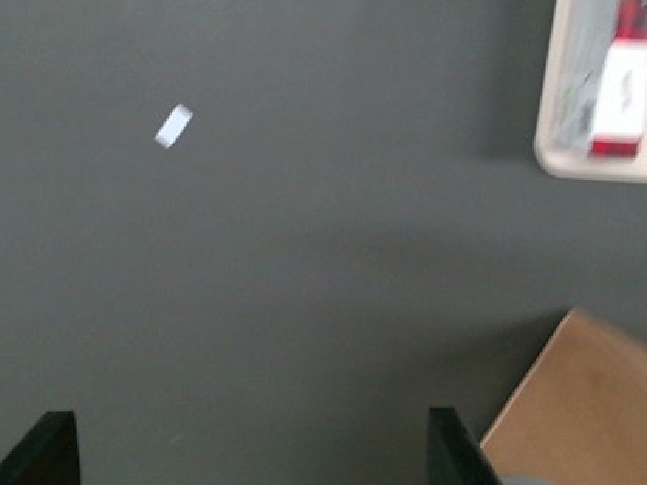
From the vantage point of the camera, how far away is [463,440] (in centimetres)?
12.9

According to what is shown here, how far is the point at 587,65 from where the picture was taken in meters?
0.525

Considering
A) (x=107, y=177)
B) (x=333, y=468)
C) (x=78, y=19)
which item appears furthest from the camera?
(x=333, y=468)

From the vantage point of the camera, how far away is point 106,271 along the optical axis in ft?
2.066

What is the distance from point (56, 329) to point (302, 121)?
0.353 m

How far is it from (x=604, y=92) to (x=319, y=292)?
32.4 centimetres

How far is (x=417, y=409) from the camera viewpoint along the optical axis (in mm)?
677

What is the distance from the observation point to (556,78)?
0.574m

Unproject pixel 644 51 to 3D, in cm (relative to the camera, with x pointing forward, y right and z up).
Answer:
(48.9, 25.8, 15.4)

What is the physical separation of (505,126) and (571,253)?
5.90 inches

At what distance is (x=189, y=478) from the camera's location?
70.3 centimetres

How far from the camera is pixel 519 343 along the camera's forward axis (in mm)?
653

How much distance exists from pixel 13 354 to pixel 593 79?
0.648 meters

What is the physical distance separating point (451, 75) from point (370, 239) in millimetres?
179

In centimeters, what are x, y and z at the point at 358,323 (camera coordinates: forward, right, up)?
(64.7, 3.6, -8.5)

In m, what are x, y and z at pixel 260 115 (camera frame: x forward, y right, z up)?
(0.583, -0.062, 0.125)

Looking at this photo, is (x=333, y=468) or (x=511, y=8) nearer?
(x=511, y=8)

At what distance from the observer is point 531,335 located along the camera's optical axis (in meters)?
0.650

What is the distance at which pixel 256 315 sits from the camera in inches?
25.36

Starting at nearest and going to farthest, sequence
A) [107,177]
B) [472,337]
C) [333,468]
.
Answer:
[107,177] < [472,337] < [333,468]

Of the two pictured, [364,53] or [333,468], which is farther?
[333,468]

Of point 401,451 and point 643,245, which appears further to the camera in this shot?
point 401,451

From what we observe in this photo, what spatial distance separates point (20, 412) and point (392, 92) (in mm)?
547
